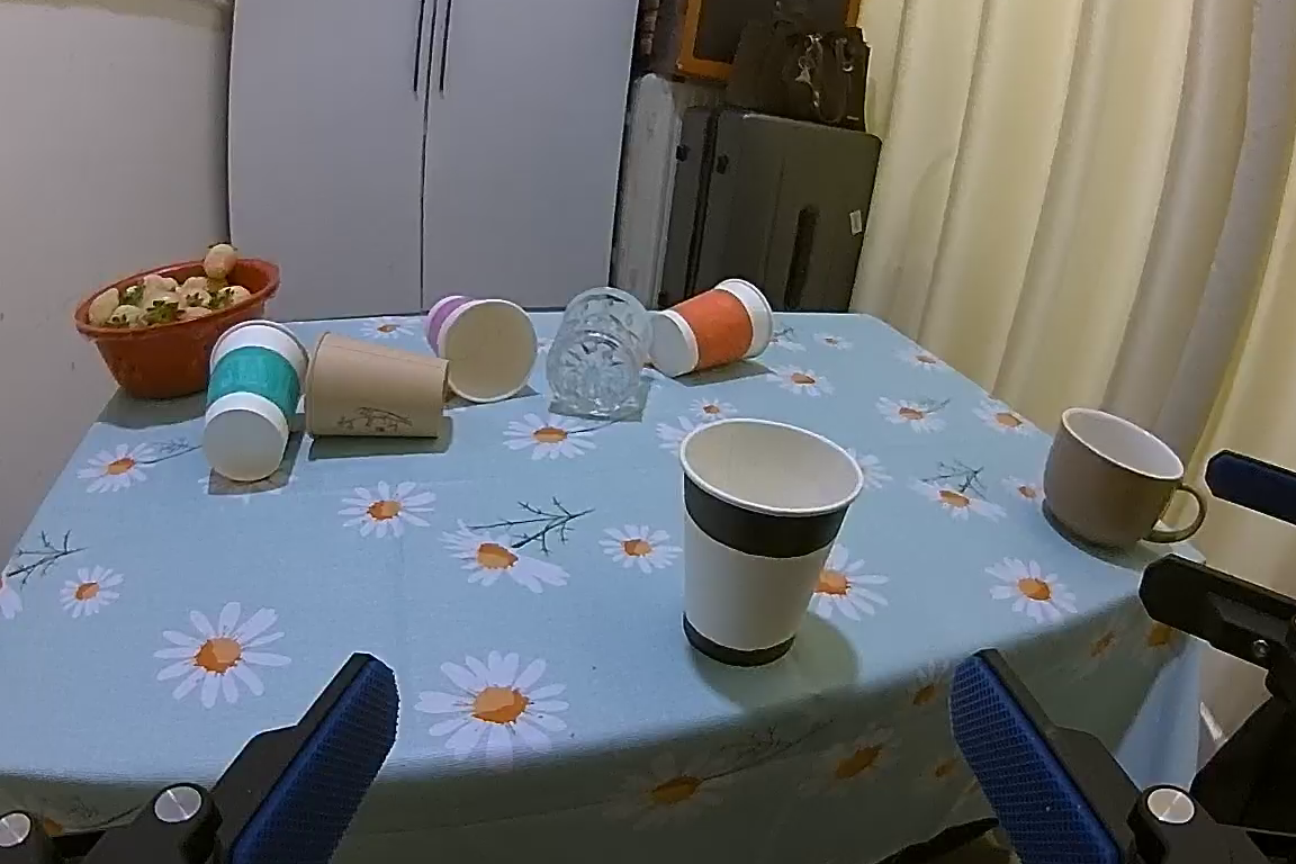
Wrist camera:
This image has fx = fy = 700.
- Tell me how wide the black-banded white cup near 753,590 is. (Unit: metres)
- 0.059 m
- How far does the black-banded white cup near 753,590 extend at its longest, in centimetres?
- 10.6 cm
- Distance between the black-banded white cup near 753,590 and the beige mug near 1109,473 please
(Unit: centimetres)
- 27.7 cm
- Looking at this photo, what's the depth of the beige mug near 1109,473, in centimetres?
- 38.6 cm
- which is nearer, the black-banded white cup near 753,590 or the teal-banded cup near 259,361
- The black-banded white cup
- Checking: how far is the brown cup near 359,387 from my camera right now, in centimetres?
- 39.4 cm
